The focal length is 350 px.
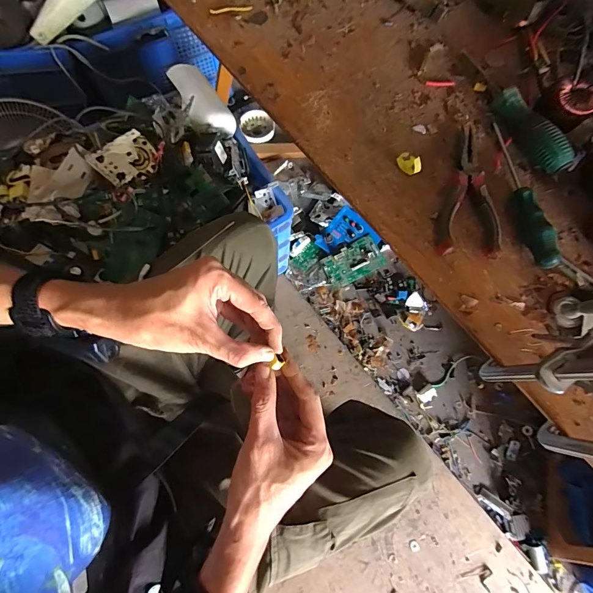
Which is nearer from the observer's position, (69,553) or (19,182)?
(69,553)

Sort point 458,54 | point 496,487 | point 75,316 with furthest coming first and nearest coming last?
point 496,487 → point 458,54 → point 75,316

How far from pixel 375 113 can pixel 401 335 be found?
30.81 inches

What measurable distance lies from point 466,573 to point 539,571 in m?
0.204

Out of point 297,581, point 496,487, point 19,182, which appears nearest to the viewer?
point 19,182

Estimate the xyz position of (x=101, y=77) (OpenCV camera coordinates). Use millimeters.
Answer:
(-563, -630, 1000)

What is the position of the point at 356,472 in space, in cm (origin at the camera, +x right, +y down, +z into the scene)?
(7.7, 22.8, 45.0)

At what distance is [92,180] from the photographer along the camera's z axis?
65.0cm

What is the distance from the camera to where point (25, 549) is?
24.1 cm

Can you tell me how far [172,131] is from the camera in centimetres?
77.8

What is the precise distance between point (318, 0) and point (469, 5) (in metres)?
0.193

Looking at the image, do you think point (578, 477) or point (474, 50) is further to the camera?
point (578, 477)

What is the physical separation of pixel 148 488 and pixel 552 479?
41.61 inches

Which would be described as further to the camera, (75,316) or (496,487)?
(496,487)

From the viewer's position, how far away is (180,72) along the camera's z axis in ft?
2.475

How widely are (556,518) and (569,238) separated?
3.105 ft

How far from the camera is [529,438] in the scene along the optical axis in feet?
3.329

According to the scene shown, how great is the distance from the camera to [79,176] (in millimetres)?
627

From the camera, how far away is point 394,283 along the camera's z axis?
3.632 feet

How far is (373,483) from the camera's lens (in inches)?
17.48

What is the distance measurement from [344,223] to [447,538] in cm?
93.1

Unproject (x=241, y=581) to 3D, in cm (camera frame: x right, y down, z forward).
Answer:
(-4.2, 21.9, 26.7)

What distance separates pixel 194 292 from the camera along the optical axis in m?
0.266
